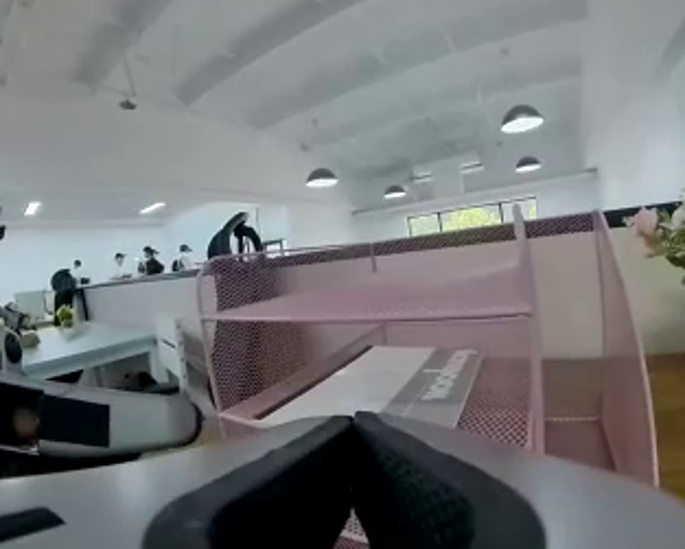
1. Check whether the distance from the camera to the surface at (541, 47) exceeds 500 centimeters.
No.
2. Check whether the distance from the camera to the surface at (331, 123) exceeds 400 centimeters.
Yes.
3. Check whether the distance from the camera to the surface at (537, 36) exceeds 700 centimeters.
No.
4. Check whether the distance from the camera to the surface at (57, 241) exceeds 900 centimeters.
No.
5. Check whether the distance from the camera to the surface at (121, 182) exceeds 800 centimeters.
No.
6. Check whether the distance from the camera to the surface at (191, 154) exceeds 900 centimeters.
No.
